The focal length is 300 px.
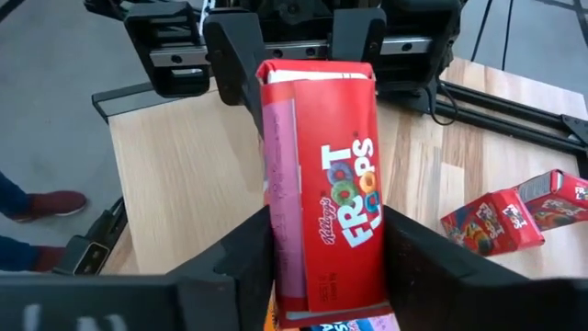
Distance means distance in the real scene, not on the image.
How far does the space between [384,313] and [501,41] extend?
2584mm

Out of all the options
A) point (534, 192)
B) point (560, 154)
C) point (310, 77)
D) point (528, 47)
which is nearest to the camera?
point (310, 77)

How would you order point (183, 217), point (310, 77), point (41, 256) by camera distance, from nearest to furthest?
point (310, 77) < point (183, 217) < point (41, 256)

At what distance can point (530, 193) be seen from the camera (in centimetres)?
42.5

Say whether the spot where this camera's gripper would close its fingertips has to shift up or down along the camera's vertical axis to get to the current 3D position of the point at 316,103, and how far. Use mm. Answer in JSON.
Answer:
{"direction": "up", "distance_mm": 36}

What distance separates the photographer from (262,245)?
0.250 ft

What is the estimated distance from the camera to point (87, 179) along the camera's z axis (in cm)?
128.0

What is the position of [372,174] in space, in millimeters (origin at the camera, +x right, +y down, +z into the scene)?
(21, 2, 86)

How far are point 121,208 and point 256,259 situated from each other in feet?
1.400

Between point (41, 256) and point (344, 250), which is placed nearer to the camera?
point (344, 250)

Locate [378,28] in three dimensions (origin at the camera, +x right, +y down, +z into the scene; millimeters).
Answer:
(41, -72, 153)

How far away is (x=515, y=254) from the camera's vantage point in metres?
0.468

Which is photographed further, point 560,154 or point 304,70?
point 560,154

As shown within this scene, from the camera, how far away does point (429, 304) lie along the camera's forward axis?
0.069m

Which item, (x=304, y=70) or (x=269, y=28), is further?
(x=269, y=28)

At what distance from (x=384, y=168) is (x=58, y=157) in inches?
56.82

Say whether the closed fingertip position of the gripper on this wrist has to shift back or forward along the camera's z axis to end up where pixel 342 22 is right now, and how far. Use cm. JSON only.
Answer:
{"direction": "forward", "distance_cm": 4.4}

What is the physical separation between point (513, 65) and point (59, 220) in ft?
8.818

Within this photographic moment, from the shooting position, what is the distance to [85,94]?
1452mm

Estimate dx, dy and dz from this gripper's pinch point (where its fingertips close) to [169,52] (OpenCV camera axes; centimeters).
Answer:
(-8.4, -8.4, 6.1)

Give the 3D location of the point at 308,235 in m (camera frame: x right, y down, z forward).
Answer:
(0.003, 0.019, 0.083)

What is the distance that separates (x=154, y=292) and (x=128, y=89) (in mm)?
337

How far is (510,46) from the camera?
6.771 feet

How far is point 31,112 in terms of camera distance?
137.7cm

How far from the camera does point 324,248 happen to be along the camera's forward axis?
8.4 centimetres

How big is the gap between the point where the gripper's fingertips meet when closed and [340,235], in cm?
2.5

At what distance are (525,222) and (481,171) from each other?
0.201 meters
